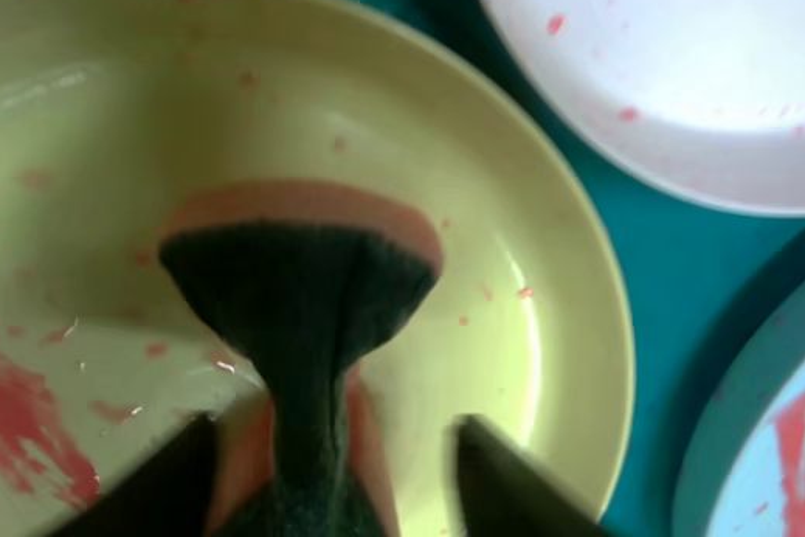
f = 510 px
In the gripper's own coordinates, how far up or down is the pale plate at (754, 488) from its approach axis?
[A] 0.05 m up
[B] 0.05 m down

B

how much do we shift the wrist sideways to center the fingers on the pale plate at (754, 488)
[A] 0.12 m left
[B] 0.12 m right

B

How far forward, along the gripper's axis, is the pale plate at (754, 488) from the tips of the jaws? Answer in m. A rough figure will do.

0.03 m

